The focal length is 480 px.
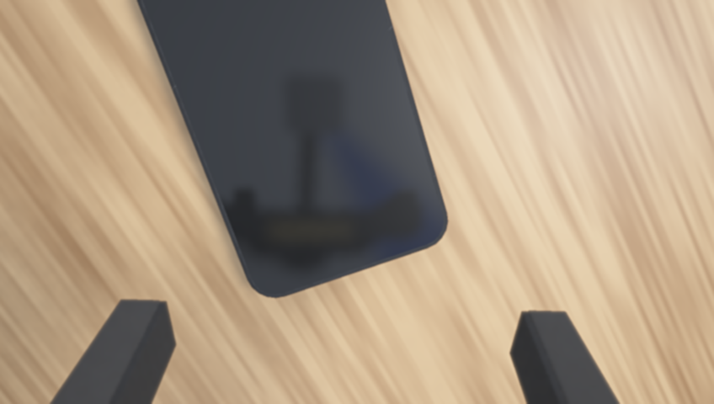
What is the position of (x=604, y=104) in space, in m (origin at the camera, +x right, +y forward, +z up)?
(0.084, 0.164, 0.033)

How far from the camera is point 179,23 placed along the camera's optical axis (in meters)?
0.14

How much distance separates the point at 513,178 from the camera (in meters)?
0.17

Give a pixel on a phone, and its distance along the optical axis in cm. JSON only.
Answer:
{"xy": [302, 133], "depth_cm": 14.9}

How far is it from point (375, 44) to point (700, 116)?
0.383 feet

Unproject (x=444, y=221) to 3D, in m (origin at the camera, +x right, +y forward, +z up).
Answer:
(0.029, 0.158, -0.007)

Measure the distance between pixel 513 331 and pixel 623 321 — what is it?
0.04 m

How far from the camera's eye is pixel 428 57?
6.14 inches

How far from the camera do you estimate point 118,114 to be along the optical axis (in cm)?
15.1

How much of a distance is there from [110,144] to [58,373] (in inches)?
3.23

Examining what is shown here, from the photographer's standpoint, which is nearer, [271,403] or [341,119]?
[341,119]

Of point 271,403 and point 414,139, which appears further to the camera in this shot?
point 271,403

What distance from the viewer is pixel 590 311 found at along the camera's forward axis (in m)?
0.18

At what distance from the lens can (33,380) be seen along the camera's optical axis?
16.5 cm

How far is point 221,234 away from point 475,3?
11.1 centimetres

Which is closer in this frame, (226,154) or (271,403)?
(226,154)

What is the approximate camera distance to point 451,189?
0.17 m

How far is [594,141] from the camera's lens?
16.6 centimetres
